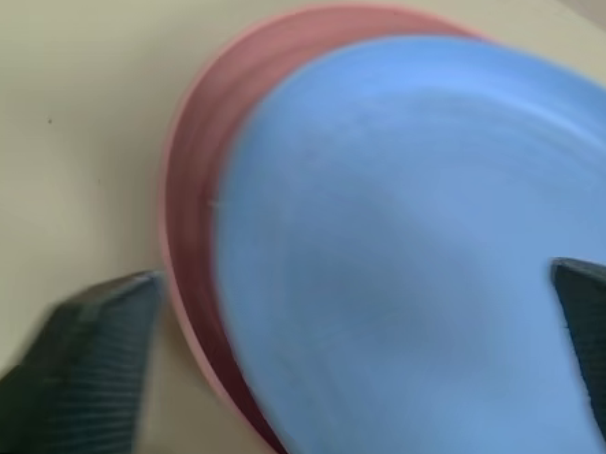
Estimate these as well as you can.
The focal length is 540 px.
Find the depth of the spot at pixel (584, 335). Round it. About 9 centimeters.
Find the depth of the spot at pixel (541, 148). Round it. About 22 centimeters.
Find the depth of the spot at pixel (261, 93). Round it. About 20 centimeters.
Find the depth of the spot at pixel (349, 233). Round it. About 18 centimeters.
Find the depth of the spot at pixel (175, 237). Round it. About 15 centimeters.
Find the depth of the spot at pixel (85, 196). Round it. About 17 centimeters.
